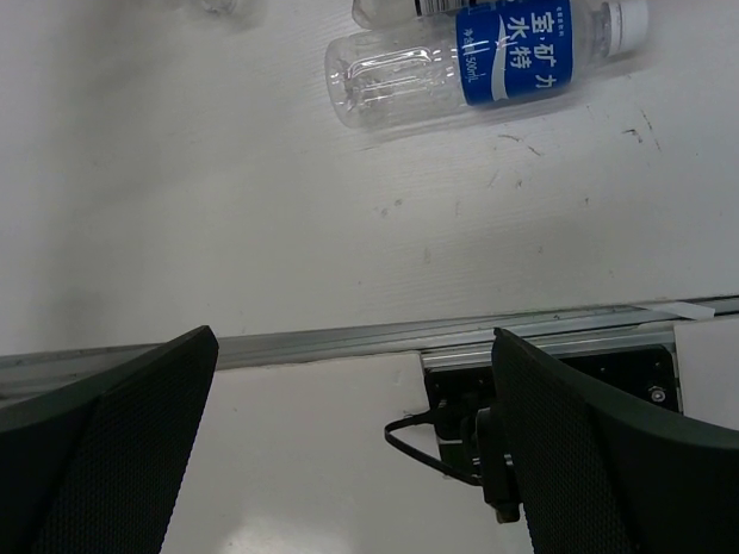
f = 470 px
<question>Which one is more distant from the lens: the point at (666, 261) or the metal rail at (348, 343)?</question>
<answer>The metal rail at (348, 343).</answer>
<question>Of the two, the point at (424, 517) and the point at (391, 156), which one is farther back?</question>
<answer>The point at (424, 517).</answer>
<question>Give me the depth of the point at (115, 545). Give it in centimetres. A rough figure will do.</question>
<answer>About 9 centimeters.</answer>
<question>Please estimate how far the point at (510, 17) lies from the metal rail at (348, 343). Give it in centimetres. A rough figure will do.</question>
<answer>About 30 centimeters.</answer>
